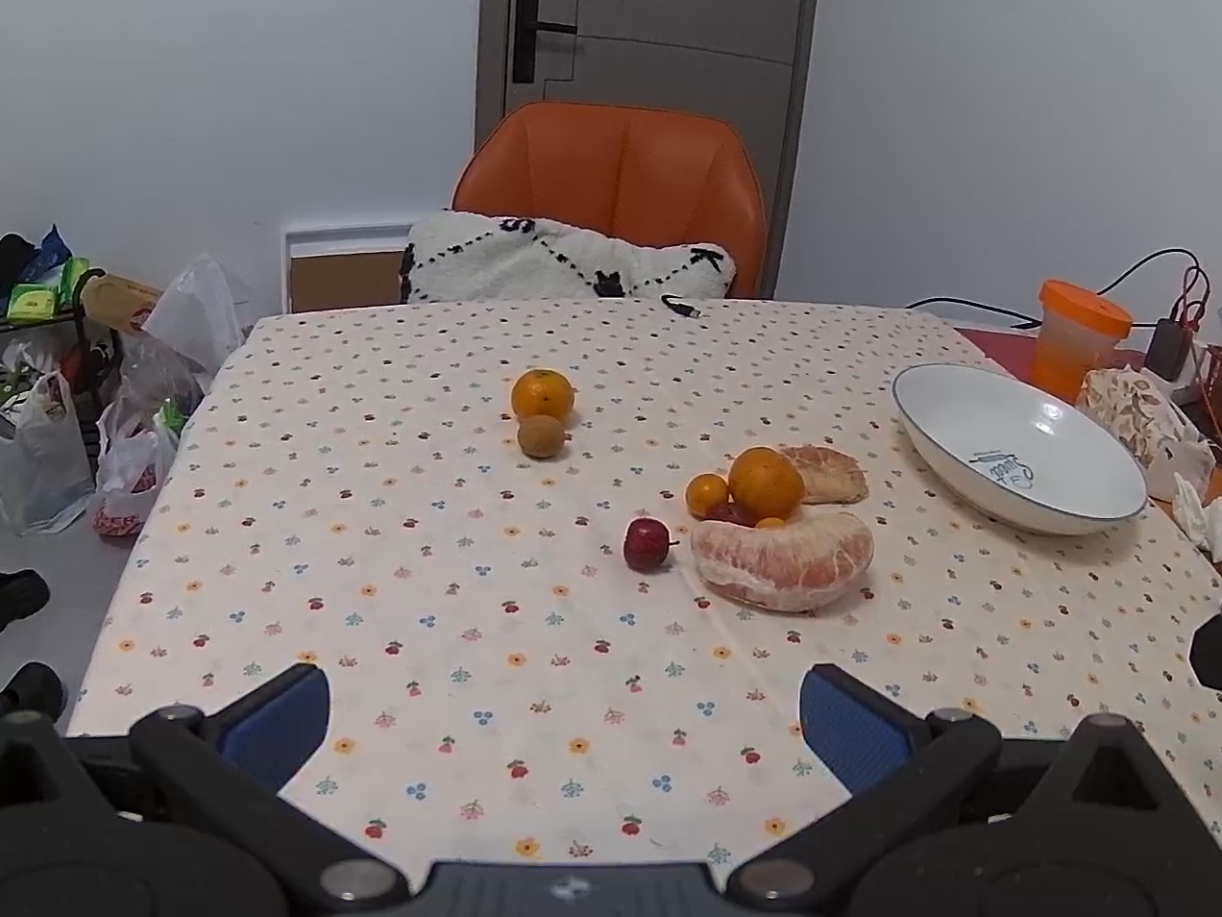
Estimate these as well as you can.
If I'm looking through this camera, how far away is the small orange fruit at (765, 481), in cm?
34.5 cm

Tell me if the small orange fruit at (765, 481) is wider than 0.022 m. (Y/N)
Y

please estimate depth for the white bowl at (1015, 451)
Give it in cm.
44.7 cm

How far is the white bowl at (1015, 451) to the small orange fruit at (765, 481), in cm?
24.9 cm

